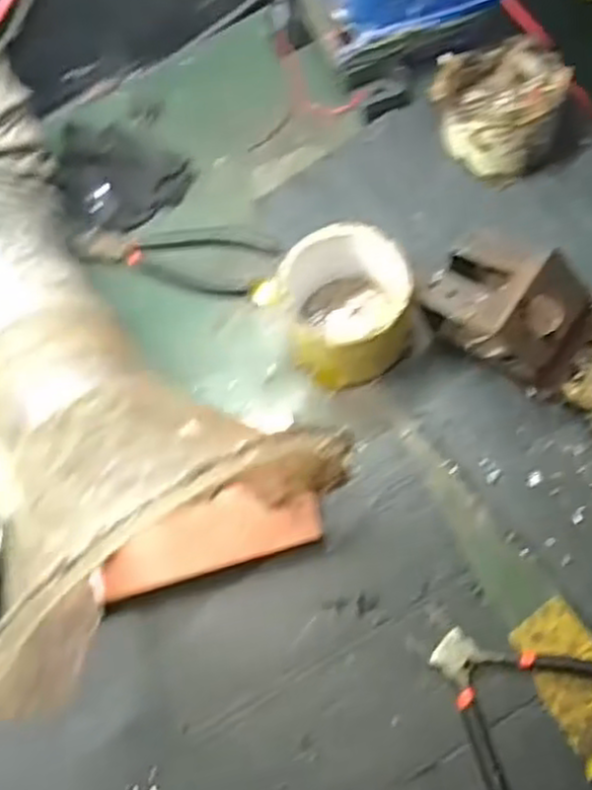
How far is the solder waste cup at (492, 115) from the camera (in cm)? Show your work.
Endpoints: (428, 94), (569, 94)
Physical span ≈ 10.4 cm
Span in the image = 569 - 428 = 141 px
Focal length ≈ 750 px
Depth = focal length * physical span / span in the image = 750 * 10.4 / 141 = 55.3 cm
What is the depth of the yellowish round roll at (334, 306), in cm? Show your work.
Endpoints: (301, 238), (388, 370)
Physical span ≈ 10.4 cm
Span in the image = sqrt((388 - 301)^2 + (370 - 238)^2) = 158 px
Depth = focal length * physical span / span in the image = 750 * 10.4 / 158 = 49.4 cm
